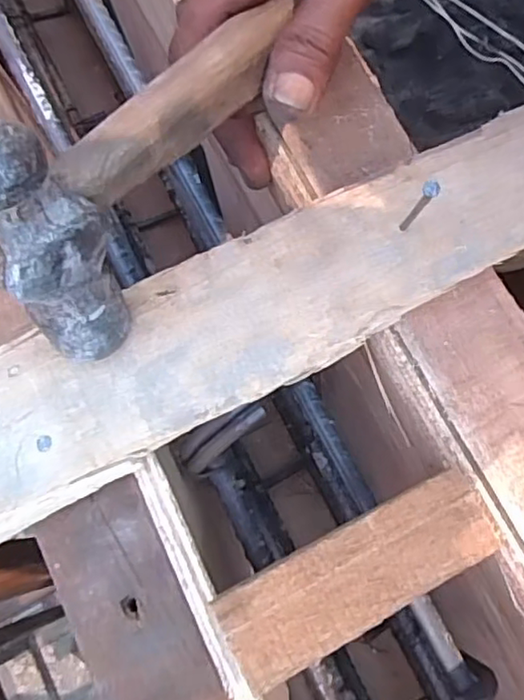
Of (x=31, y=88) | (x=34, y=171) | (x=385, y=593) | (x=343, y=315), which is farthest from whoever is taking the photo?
(x=31, y=88)

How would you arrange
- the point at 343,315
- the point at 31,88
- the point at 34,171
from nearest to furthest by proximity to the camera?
the point at 34,171 < the point at 343,315 < the point at 31,88

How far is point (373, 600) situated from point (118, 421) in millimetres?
114

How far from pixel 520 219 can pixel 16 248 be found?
19.4cm

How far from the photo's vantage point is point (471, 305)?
0.892 ft

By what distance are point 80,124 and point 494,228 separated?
0.59 m

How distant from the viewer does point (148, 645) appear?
0.821 ft

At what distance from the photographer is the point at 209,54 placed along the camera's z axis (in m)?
0.21

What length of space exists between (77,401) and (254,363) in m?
0.07

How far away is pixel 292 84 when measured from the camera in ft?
0.72

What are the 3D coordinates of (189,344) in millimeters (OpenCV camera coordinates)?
(-28, -3, 252)

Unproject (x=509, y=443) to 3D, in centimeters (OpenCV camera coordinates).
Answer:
(10.3, 3.8, 25.8)

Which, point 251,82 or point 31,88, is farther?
point 31,88

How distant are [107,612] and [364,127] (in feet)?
0.77

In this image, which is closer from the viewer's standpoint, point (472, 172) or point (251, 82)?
point (251, 82)

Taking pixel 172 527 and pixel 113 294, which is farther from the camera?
pixel 172 527

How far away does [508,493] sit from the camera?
253mm

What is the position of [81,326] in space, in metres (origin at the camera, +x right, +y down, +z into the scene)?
(-0.061, -0.009, 0.220)

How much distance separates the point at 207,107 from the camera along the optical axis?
217 millimetres

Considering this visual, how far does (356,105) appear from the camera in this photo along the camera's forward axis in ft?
0.96

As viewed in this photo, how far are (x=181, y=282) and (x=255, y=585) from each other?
4.61 inches

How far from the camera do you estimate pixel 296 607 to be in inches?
8.81

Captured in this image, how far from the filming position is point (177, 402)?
24.8 centimetres
